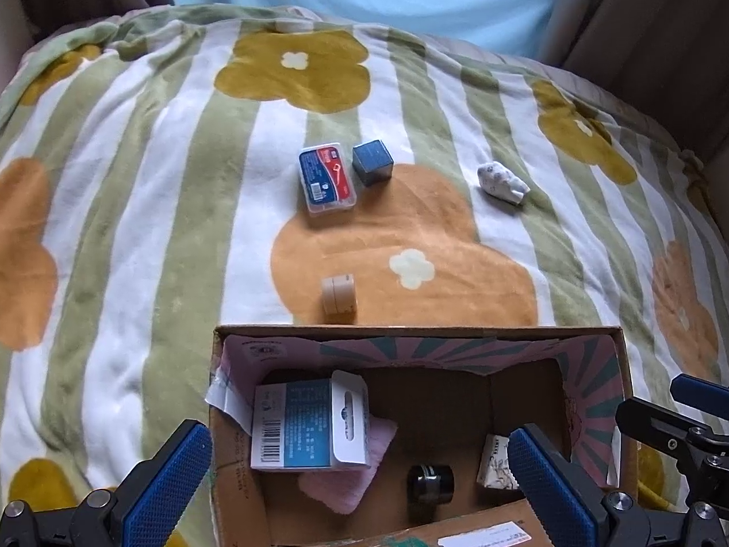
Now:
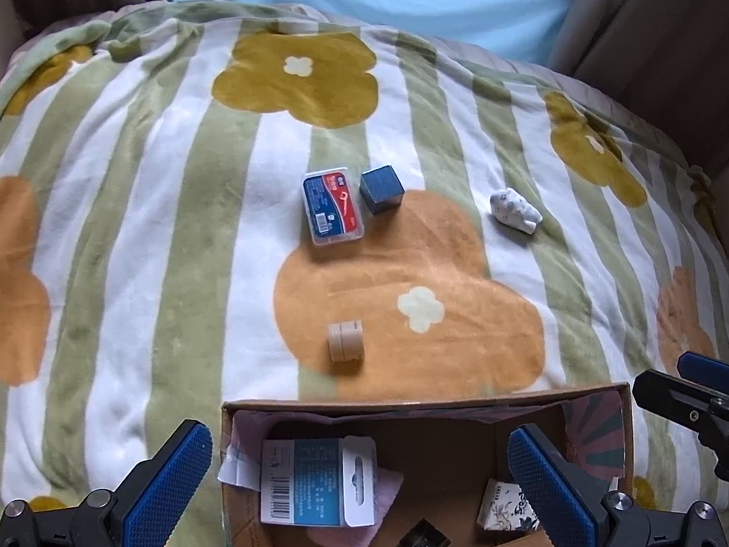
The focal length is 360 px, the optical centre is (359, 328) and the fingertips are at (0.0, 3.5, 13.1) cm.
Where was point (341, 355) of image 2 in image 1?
[333, 306]
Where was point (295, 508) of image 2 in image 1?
[285, 450]
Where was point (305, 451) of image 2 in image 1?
[296, 392]
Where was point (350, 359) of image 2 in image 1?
[342, 311]
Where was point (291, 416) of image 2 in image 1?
[283, 357]
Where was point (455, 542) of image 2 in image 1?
[454, 497]
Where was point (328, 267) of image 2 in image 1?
[323, 232]
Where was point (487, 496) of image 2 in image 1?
[485, 452]
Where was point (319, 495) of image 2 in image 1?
[309, 435]
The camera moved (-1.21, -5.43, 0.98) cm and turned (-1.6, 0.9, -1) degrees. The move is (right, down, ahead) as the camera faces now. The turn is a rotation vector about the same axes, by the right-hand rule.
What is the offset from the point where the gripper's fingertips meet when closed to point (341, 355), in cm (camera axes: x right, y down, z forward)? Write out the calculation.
Match in image 1: (333, 306)
Lens distortion: small
Corrected for the turn = (333, 306) rotated by (1.6, -0.9, 1) degrees = (328, 295)
Parallax in y = 295 - 355 = -60 px
Pixels from centre = 295 - 328 = -33 px
Depth = (focal length · move down - pixels from centre · move ahead) / parallax = (360 · (-5.43) - (-33) · 0.98) / (-60) = (-1954.8 - (-32.34)) / (-60) = -1922.46 / (-60) = 32.0 cm
Right of the camera = (x - centre x) · depth / focal length = (341 - 359) · 32.0 / 360 = -1.6 cm
Down from the camera = (y - centre y) · depth / focal length = (355 - 328) · 32.0 / 360 = 2.4 cm
From the fingertips = (right, down, depth) - fingertips = (-1.6, 2.4, 32.0) - (0.0, 3.5, 13.1) = (-1.6, -1.1, 18.9) cm
Between the fingers? no
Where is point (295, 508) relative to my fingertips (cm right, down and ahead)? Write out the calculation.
Match in image 1: (285, 450)
Lens distortion: too large to triangulate
Estimated depth ≈ 24.5 cm
Right of the camera ≈ -4.9 cm
Down from the camera ≈ 13.6 cm
From the fingertips = (right, down, depth) - fingertips = (-4.9, 13.6, 24.5) - (0.0, 3.5, 13.1) = (-4.9, 10.1, 11.4) cm
Between the fingers? no
